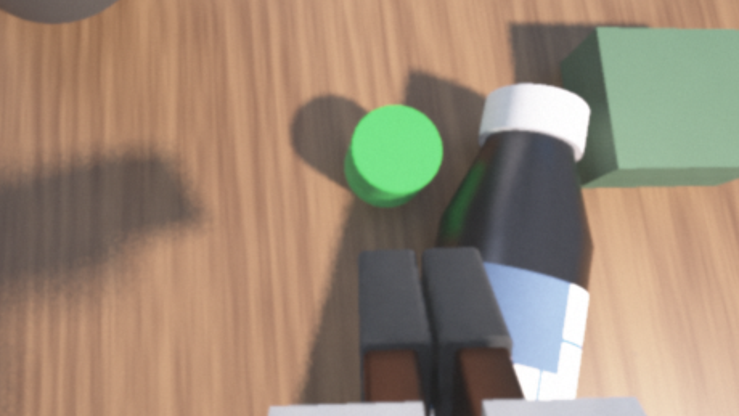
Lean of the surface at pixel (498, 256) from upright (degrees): 64
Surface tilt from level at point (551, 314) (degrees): 15
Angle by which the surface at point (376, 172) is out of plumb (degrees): 89
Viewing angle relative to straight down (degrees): 14
